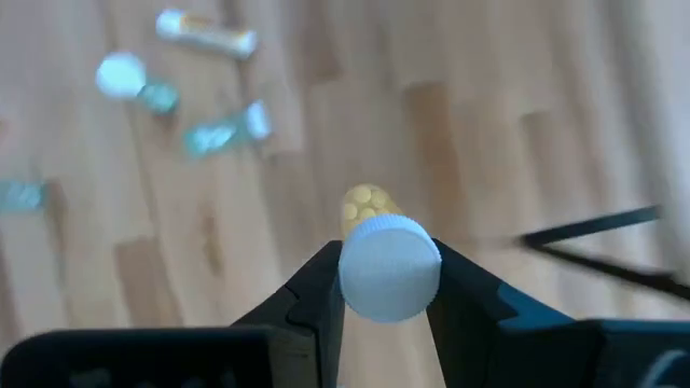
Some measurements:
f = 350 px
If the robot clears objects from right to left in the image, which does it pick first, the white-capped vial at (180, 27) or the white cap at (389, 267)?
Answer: the white cap
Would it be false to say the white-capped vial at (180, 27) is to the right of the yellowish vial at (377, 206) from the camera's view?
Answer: yes
